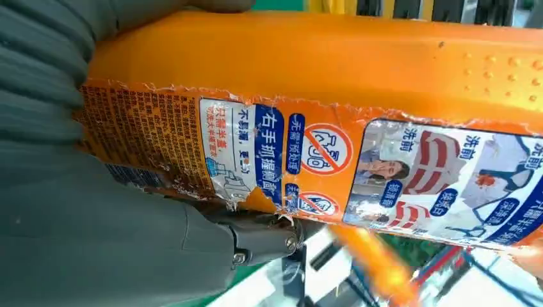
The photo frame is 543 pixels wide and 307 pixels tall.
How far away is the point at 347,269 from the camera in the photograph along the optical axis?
118.0 cm

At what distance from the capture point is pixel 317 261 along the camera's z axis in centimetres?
94.2

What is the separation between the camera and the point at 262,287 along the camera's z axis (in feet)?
2.411
